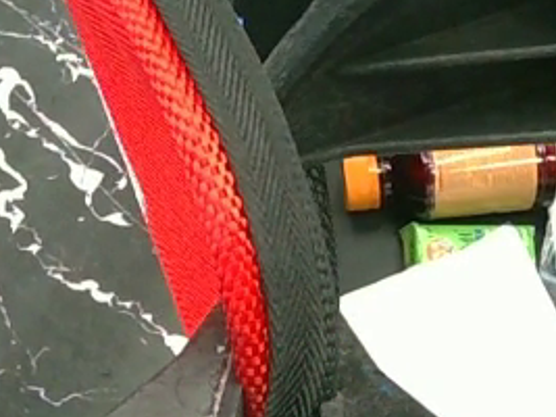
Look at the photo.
The estimated depth of pixel [307, 130] from the camera is 170 mm.
In this image, the depth of pixel [463, 174] is roughly 372 mm.
Of pixel [371, 384] and pixel [55, 57], the camera is closer to pixel [371, 384].
The estimated depth of pixel [465, 128] from the camera is 171 mm.
